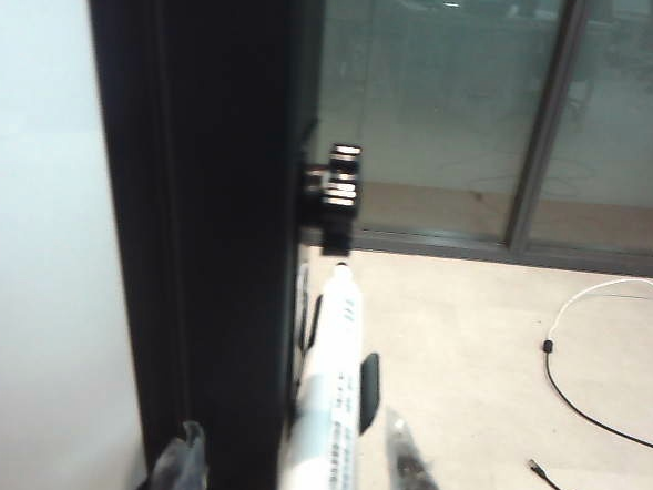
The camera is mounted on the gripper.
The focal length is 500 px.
**Question:** Which is farther out, the spot at column 589, row 369 or the spot at column 265, row 108?
**Answer:** spot at column 589, row 369

**Question:** What depth does the camera see the pen at column 330, row 381 at? [meters]
**Answer:** 0.12

**Question:** The pen at column 330, row 381 is how far from the spot at column 589, row 369? [meters]
**Answer:** 1.51

**Question:** Which is nearer to the camera, would you say: the spot at column 528, row 269 or the point at column 335, row 192?
**Answer:** point at column 335, row 192

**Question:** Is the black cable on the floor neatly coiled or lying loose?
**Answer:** Lying loose

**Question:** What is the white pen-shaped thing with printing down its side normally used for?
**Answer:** Writing or drawing

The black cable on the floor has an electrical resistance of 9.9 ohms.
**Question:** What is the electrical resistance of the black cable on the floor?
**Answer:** 9.9 ohms

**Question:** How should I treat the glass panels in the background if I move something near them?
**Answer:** Move slowly and avoid knocking anything hard against the glass.

